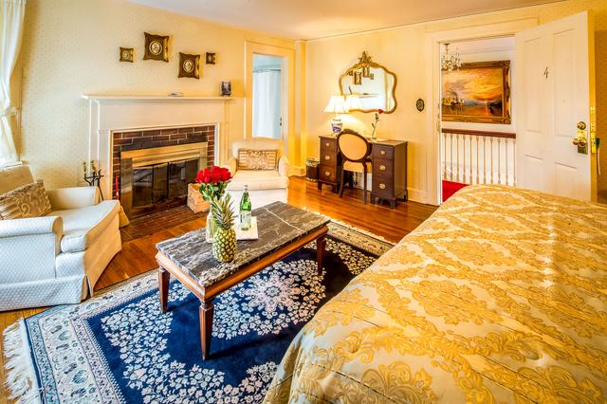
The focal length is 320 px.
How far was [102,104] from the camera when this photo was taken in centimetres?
345

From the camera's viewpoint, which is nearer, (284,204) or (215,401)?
(215,401)

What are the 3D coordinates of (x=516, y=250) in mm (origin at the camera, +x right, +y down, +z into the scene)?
(900, 206, 1363)

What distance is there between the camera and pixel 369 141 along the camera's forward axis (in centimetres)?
461

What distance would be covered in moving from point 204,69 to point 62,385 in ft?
13.2

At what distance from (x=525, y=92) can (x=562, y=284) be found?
3.02 metres

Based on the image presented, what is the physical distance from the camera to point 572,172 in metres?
2.76

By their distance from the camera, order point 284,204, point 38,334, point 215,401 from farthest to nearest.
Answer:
point 284,204
point 38,334
point 215,401

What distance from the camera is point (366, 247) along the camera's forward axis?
3.18m

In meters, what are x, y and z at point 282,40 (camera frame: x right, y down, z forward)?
(-0.37, -2.78, 5.54)

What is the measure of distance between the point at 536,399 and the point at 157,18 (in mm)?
4712

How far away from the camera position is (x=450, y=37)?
4148 millimetres

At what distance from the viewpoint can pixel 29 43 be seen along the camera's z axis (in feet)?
9.86

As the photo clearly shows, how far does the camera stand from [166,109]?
4.05 metres

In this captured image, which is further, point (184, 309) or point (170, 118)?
point (170, 118)

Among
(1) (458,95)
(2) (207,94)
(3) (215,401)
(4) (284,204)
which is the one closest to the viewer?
(3) (215,401)

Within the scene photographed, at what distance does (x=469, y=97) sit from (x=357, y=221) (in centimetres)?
407

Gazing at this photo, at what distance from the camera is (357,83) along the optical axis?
5223 millimetres

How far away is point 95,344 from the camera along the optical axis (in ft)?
6.05

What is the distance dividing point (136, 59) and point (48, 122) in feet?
3.93

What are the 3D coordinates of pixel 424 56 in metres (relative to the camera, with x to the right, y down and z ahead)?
(1.65, -1.99, 4.41)

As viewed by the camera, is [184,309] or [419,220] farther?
[419,220]

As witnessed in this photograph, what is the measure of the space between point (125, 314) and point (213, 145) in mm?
3079
